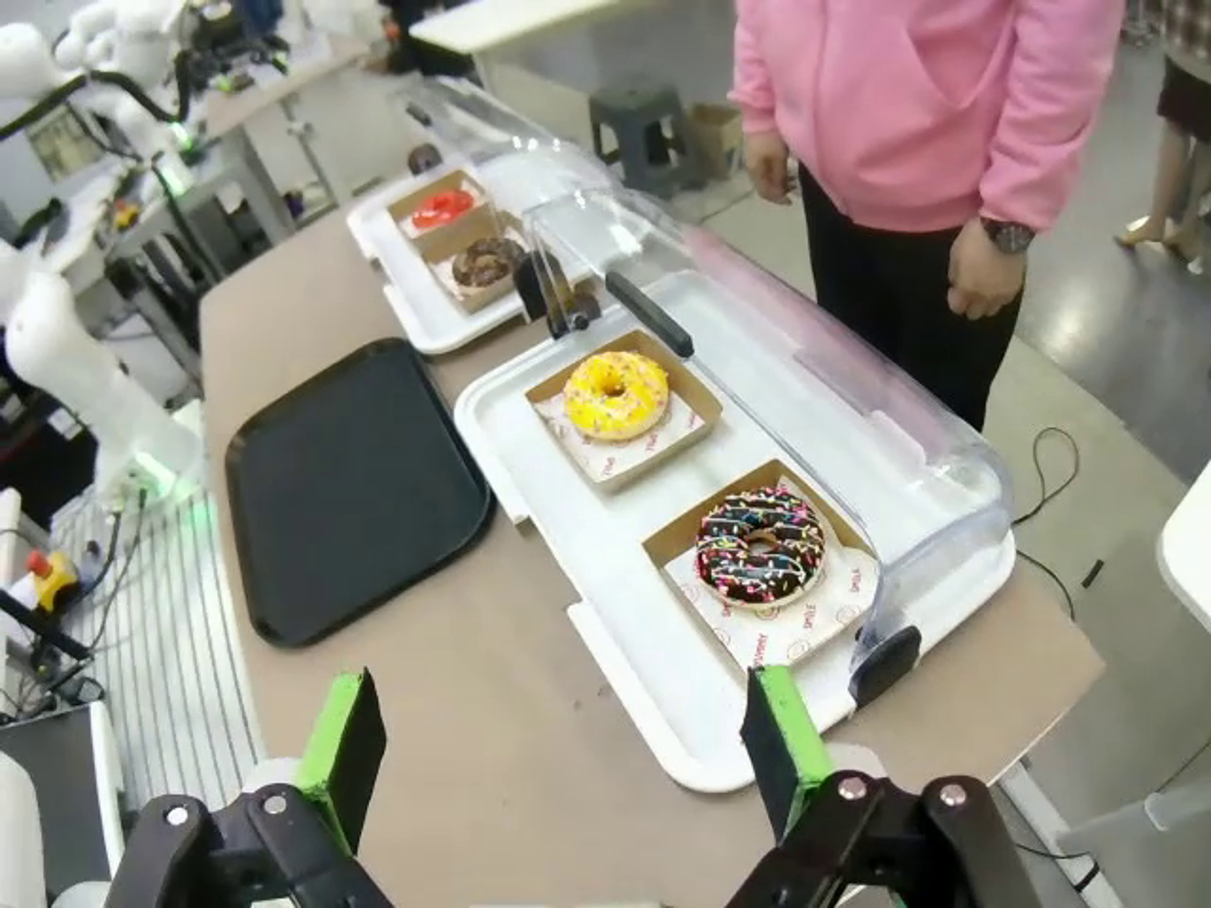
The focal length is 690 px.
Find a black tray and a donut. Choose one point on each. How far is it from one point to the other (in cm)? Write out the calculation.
Black tray: at (360, 492), depth ≈ 65.7 cm
Donut: at (615, 396), depth ≈ 63.3 cm
Difference in the image plane ≈ 27.1 cm
Depth difference = 65.7 − 63.3 = 2.4 cm
Distance = √(difference in the image plane² + depth difference²) = √(27.1² + 2.4²) = 27.2 cm
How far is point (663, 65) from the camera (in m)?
2.993
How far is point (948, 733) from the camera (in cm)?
40.3
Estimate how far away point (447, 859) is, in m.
0.425
